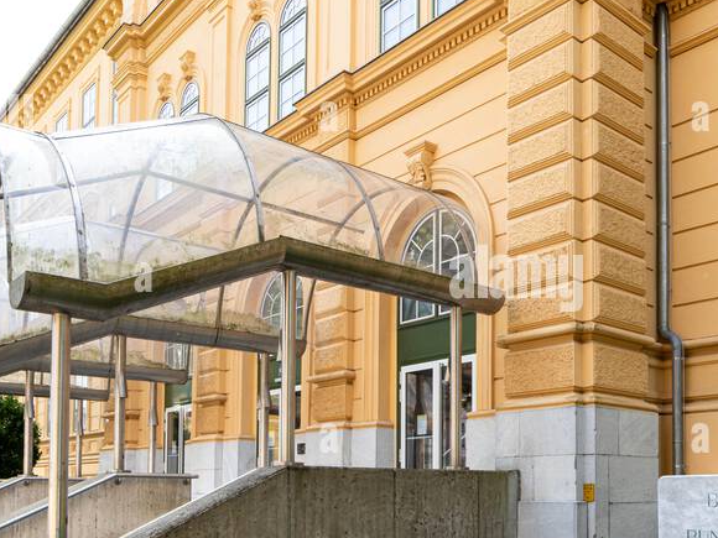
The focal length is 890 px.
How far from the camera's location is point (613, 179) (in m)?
12.0

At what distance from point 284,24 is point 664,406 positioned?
12.4 meters

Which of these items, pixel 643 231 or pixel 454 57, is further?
pixel 454 57

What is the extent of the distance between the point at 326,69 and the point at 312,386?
642 cm

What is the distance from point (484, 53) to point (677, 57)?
3008 millimetres

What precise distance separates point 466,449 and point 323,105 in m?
7.72

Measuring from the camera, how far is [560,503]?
10815mm

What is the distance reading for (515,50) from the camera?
1302 cm

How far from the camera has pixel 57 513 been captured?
27.4 feet

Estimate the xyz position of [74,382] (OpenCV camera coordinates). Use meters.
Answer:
(-6.30, 2.64, 21.44)

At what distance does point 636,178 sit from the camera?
12354 millimetres

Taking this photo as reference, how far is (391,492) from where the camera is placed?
10143 millimetres

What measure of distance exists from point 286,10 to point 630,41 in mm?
9580

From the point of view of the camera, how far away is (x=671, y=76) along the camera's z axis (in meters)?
13.2

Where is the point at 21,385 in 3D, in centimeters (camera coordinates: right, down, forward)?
(-719, 260, 2078)

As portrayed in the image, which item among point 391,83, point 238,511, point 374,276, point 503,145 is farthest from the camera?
point 391,83

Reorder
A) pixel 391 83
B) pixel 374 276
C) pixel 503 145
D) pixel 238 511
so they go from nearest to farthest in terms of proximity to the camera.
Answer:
pixel 238 511
pixel 374 276
pixel 503 145
pixel 391 83

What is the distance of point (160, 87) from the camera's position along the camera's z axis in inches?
1009

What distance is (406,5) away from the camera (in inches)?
650

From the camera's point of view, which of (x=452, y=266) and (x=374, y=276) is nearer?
(x=374, y=276)

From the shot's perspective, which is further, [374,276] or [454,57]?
[454,57]

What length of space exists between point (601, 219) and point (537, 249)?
97 cm

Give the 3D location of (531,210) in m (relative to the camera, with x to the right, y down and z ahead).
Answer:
(2.42, -0.81, 12.24)
